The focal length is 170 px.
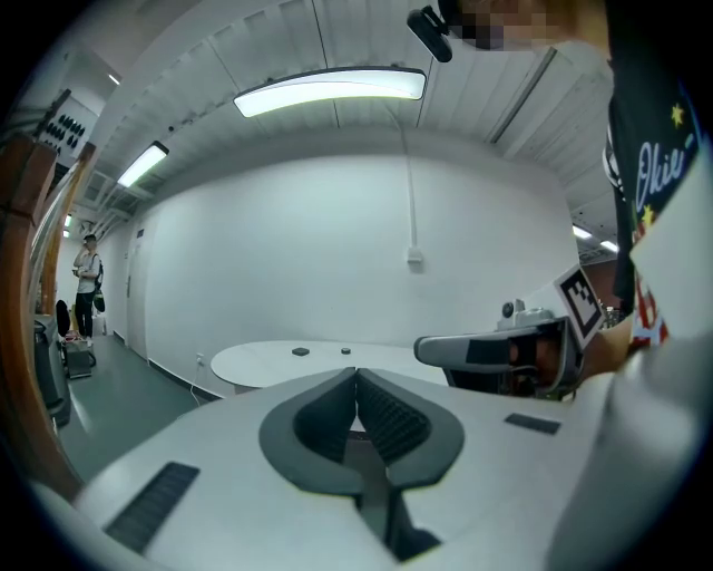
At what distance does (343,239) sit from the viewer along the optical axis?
113.8 cm

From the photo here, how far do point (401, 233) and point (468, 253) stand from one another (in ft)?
1.66

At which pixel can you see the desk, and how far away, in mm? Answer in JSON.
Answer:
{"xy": [279, 359], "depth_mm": 701}

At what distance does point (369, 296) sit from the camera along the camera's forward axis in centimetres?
108.9

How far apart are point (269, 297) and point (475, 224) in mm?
1627

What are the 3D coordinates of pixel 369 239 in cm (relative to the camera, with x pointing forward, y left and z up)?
(112.1, -9.7, 30.6)

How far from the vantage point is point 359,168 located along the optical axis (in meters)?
1.18

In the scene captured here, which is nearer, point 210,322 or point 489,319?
point 489,319

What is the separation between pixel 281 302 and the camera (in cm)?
114.4

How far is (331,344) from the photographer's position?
1.02 metres

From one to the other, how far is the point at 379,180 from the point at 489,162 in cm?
110.6

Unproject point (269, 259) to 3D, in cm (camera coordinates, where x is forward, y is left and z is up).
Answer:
(118.1, 64.8, 18.6)

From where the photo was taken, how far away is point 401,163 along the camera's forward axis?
3.786ft

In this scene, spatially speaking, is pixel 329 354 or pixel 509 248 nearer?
pixel 329 354

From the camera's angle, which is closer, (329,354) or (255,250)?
(329,354)

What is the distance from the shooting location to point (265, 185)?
1246 mm

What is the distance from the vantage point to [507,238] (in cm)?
103.5

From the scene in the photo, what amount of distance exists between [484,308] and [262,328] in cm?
161.6
